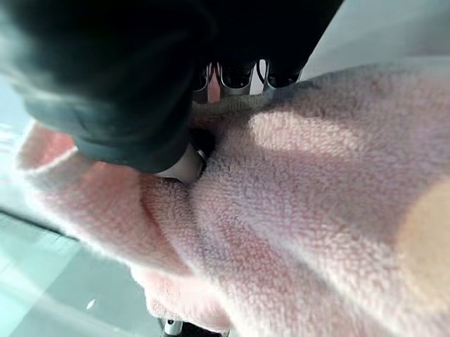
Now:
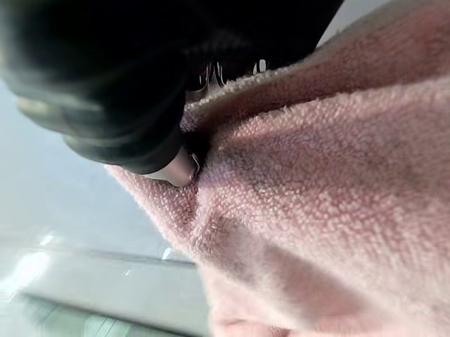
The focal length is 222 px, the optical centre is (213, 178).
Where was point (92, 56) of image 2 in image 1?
on the gripper
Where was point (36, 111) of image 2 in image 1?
moved
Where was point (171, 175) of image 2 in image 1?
moved
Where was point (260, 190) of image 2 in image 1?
moved
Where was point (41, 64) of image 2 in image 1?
on the gripper
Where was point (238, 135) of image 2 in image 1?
moved
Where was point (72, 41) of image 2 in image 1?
on the gripper
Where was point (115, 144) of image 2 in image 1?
on the gripper
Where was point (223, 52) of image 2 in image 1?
on the gripper
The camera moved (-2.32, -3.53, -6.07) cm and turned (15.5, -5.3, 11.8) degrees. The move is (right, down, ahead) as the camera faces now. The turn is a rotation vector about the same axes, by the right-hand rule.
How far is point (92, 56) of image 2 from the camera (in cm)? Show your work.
Match in image 1: it moves with the camera, so can't triangulate
Depth ≈ 5.3 cm
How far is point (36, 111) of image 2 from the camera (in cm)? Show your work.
Match in image 1: it moved, so can't triangulate
Depth ≈ 6.4 cm
